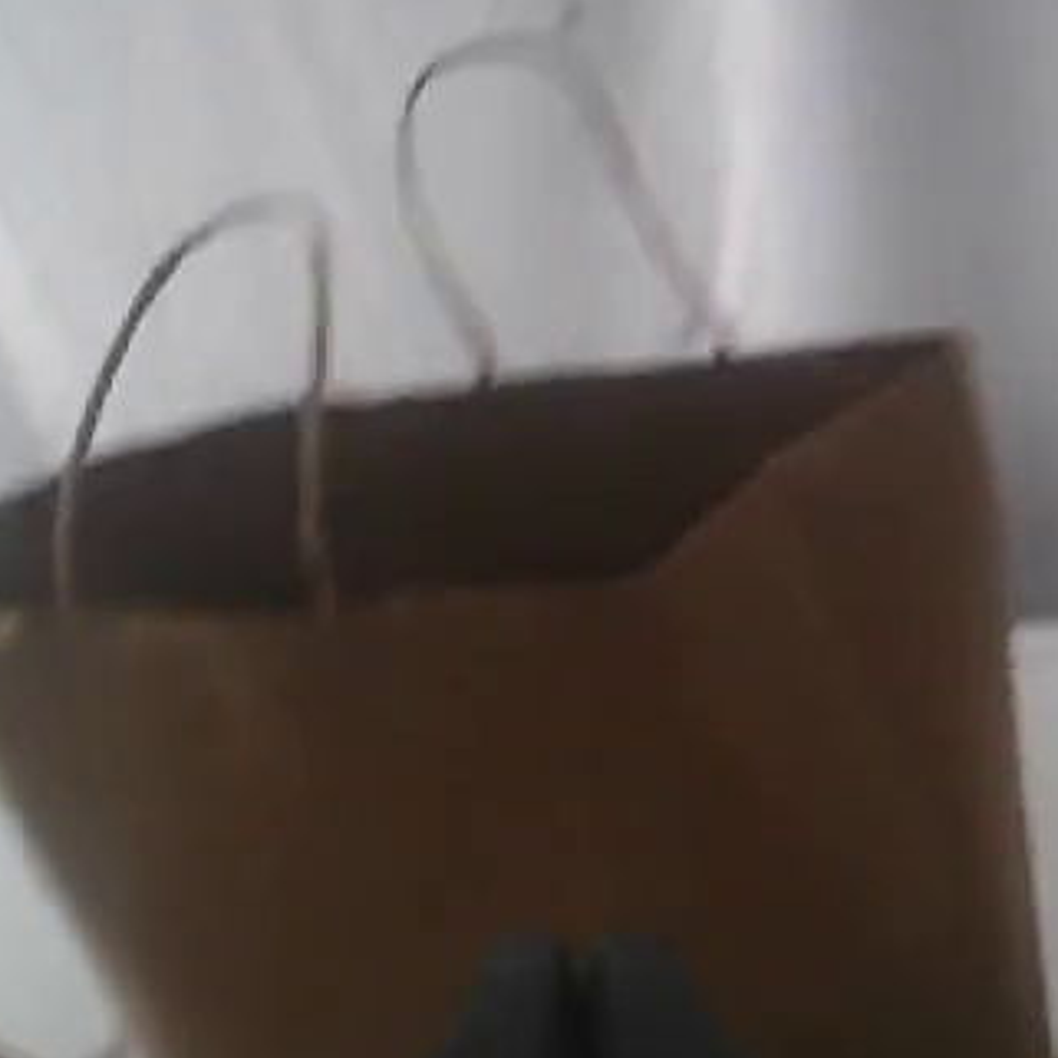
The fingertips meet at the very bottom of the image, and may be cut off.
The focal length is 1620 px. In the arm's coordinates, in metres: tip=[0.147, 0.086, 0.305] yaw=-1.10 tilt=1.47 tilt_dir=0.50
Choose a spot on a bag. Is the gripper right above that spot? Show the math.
Bag: pixel (515, 766)
Where the gripper would land: below the image
Error right in the image: about -0.025 m
Error up in the image: about 0.204 m
Image right, in the arm's axes = (cos(yaw), sin(yaw)) = (cos(-1.10), sin(-1.10)) = (0.454, -0.891)
Image up, in the arm's axes = (-sin(yaw), cos(yaw)) = (0.891, 0.454)
Move = error right * image right + error up * image up = -0.025 * (0.454, -0.891) + 0.204 * (0.891, 0.454) = (0.170, 0.115) m
New position = tip + move = (0.147, 0.086) + (0.170, 0.115) = (0.317, 0.201) m
Distance to move = sqrt(0.170^2 + 0.115^2) = 0.205 m
Lined up (within 0.02 m)? 0.205 >= 0.02, so no
